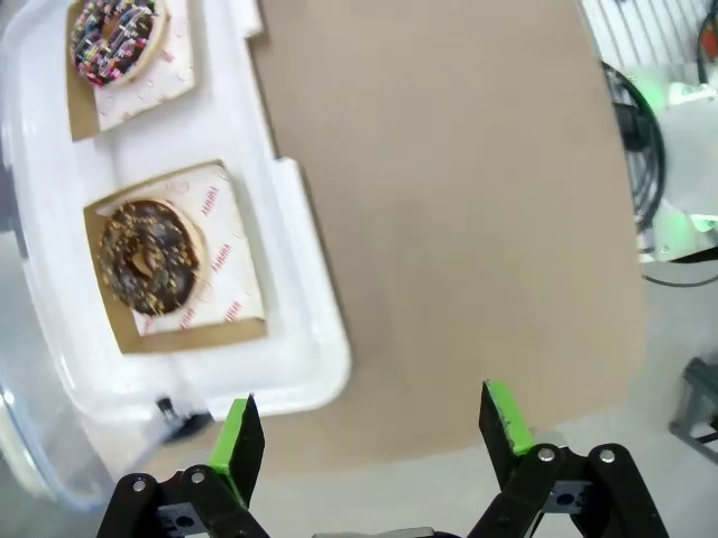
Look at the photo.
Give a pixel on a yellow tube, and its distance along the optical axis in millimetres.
can't see any yellow tube

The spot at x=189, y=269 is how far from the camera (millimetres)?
283 millimetres

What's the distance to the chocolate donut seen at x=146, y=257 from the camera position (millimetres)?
285 millimetres

